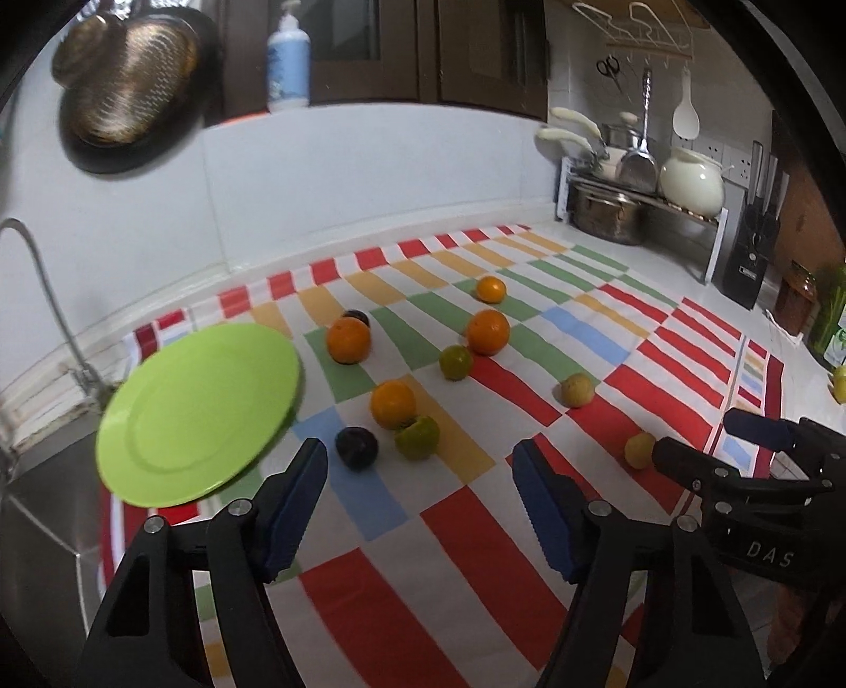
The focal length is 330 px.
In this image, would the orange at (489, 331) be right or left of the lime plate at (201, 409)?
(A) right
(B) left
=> A
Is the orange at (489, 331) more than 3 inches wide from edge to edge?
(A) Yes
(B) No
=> B
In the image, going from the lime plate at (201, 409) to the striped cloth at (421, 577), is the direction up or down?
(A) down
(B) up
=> A
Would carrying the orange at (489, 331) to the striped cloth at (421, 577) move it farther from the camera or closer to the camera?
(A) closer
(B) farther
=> A
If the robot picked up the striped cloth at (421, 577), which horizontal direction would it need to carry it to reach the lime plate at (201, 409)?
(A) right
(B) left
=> B
